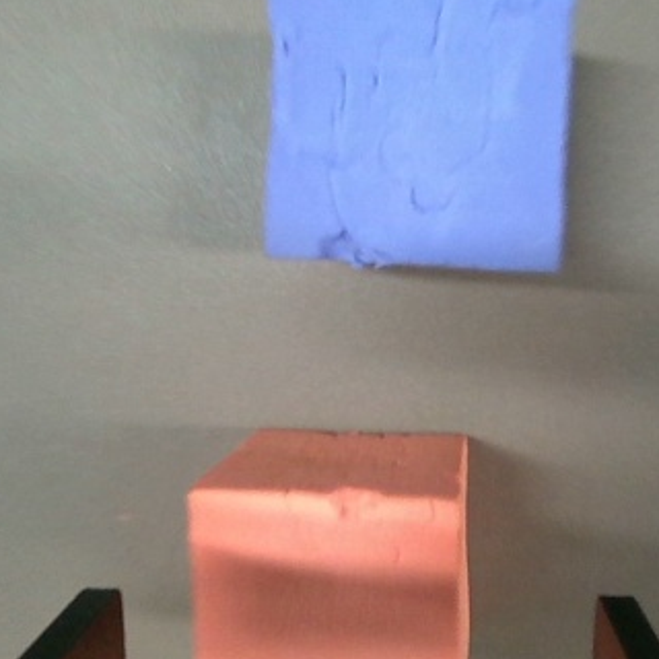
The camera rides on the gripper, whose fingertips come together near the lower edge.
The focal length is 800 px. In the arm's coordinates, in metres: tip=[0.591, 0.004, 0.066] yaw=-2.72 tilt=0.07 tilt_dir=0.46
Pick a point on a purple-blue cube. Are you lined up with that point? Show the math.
Purple-blue cube: at (421, 114)
Spot straight below the gripper: (366, 617)
Gap right in the picture: about 0.014 m
Gap up in the picture: about 0.108 m
Picture right, in the arm's axes = (cos(yaw), sin(yaw)) = (cos(-2.72), sin(-2.72)) = (-0.912, -0.409)
Picture up, in the arm's axes = (-sin(yaw), cos(yaw)) = (0.409, -0.912)
Move = gap right * picture right + gap up * picture up = 0.014 * (-0.912, -0.409) + 0.108 * (0.409, -0.912) = (0.031, -0.104) m
New position = tip + move = (0.591, 0.004) + (0.031, -0.104) = (0.622, -0.100) m
Length of the move = sqrt(0.031^2 + (-0.104)^2) = 0.109 m
Lined up (within 0.02 m)? 0.109 >= 0.02, so no
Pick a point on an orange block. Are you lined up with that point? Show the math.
Orange block: at (332, 590)
Spot straight below the gripper: (366, 617)
Gap right in the picture: about -0.007 m
Gap up in the picture: about 0.006 m
Picture right, in the arm's axes = (cos(yaw), sin(yaw)) = (cos(-2.72), sin(-2.72)) = (-0.912, -0.409)
Picture up, in the arm's axes = (-sin(yaw), cos(yaw)) = (0.409, -0.912)
Move = gap right * picture right + gap up * picture up = -0.007 * (-0.912, -0.409) + 0.006 * (0.409, -0.912) = (0.009, -0.003) m
New position = tip + move = (0.591, 0.004) + (0.009, -0.003) = (0.600, 0.001) m
Length of the move = sqrt(0.009^2 + (-0.003)^2) = 0.009 m
Lined up (within 0.02 m)? 0.009 < 0.02, so yes
